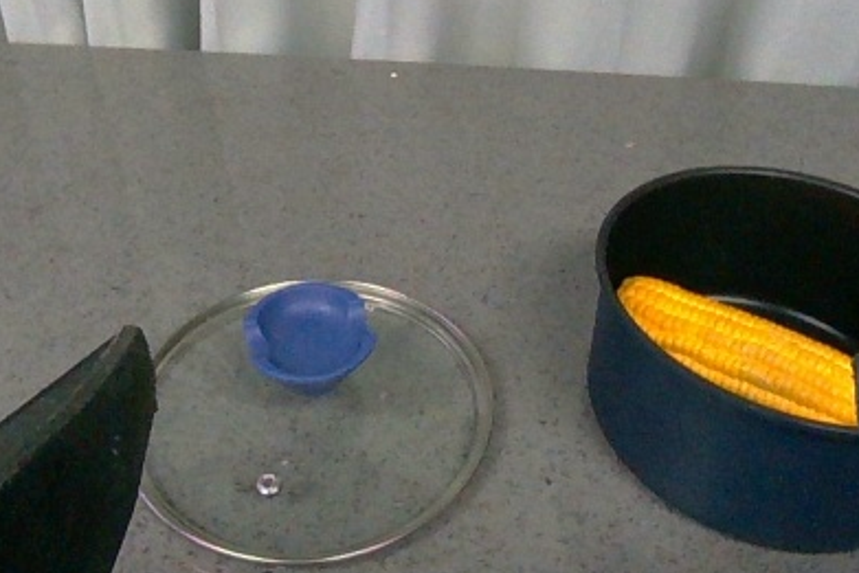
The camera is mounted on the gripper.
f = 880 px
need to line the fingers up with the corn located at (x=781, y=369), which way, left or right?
Right.
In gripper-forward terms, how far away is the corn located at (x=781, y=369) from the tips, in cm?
Around 19.8 cm to go.
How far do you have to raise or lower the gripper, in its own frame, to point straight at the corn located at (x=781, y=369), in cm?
Moving 18.1 cm down aligns it.
